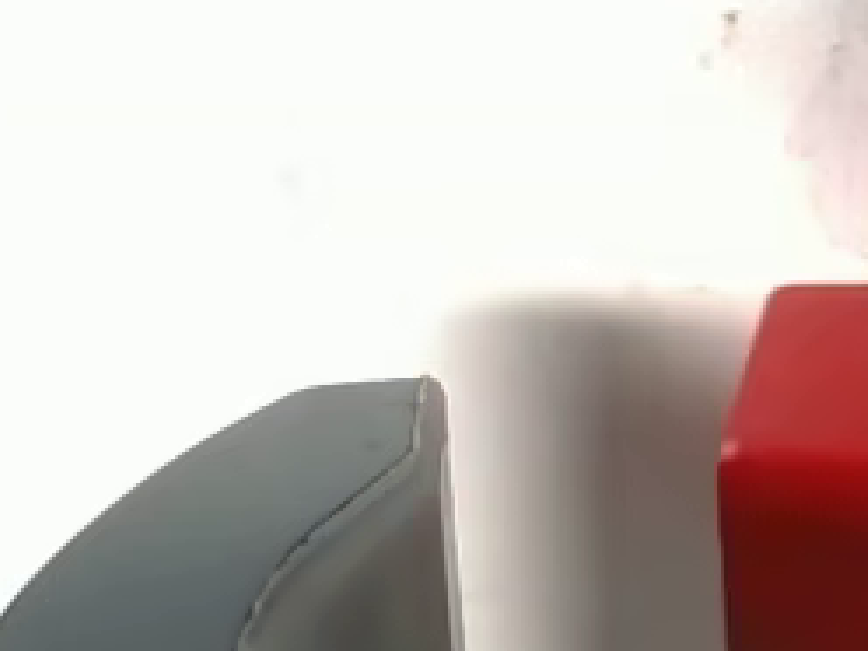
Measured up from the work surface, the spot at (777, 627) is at 4.4 cm.
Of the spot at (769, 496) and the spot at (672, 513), the spot at (769, 496) is higher.
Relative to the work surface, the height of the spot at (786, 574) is 4.4 cm.
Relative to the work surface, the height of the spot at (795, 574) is 4.4 cm.
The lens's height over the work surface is 15.5 cm.
